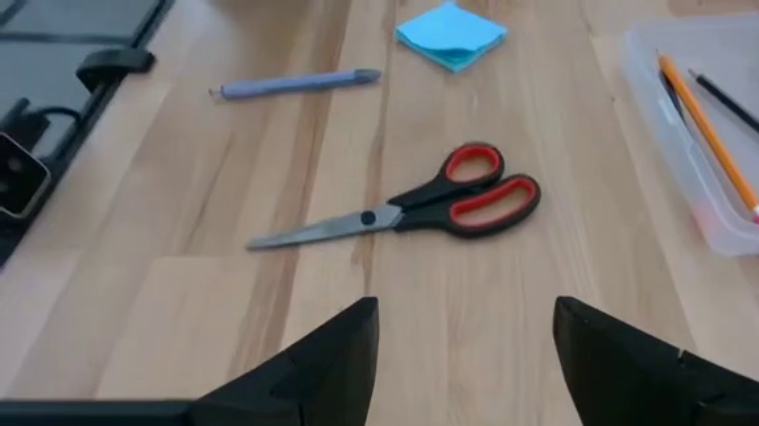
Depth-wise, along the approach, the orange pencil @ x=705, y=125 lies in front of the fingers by 23 centimetres.
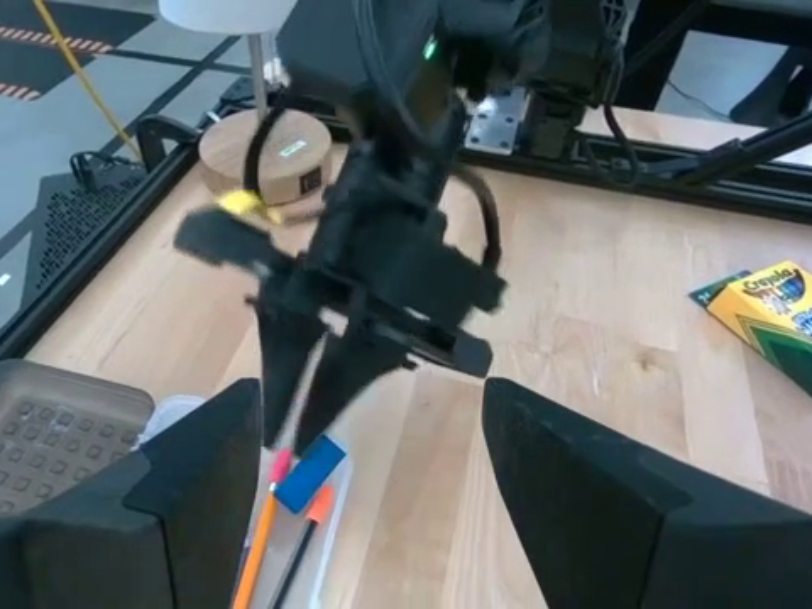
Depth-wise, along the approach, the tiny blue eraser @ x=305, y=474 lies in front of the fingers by 19 centimetres.
